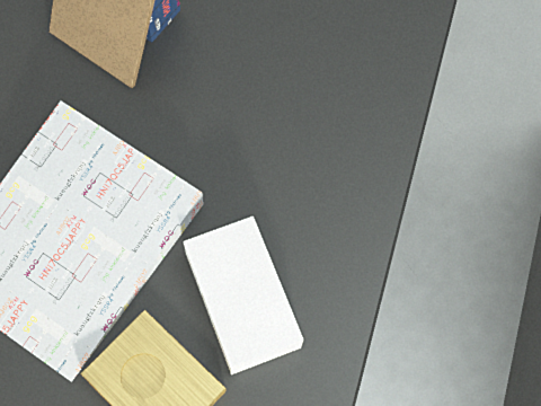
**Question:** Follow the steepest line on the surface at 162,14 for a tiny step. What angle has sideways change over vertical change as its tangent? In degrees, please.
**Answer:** 0

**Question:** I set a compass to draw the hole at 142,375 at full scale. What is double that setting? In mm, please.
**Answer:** 26

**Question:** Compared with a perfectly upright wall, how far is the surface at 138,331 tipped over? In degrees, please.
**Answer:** 90

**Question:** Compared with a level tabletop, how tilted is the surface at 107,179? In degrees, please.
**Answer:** 9

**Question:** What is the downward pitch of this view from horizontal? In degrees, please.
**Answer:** 70

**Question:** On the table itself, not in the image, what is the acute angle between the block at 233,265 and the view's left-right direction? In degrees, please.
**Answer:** 68

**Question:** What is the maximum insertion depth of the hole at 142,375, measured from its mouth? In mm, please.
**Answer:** 3

